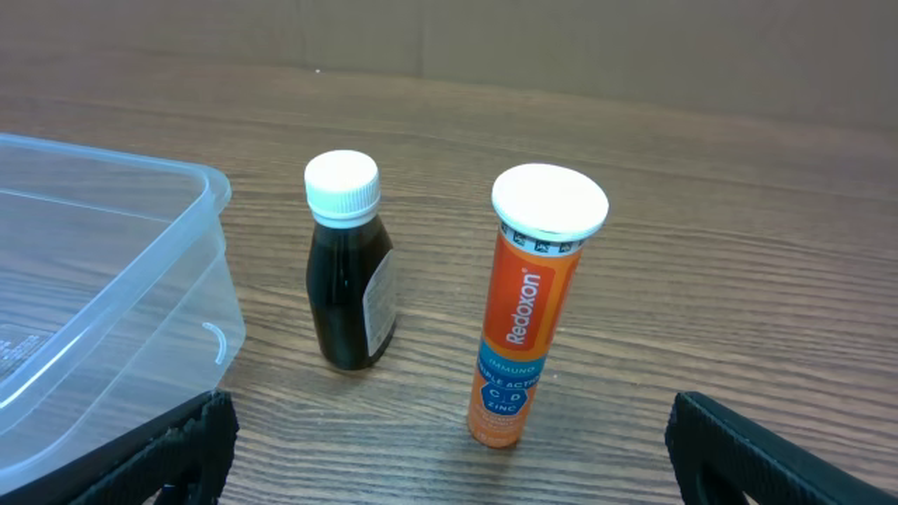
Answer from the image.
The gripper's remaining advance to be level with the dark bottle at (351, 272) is 10.5 cm.
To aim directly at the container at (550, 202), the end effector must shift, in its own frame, up.
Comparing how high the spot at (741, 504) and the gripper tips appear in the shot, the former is lower.
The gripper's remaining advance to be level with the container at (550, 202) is 5.4 cm.
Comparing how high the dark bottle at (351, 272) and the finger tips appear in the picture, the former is higher.
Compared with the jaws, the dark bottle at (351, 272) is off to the left.
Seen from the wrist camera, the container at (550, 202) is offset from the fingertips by 3.0 cm to the right.
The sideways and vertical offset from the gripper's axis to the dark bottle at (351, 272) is 4.2 cm to the left and 2.1 cm down.
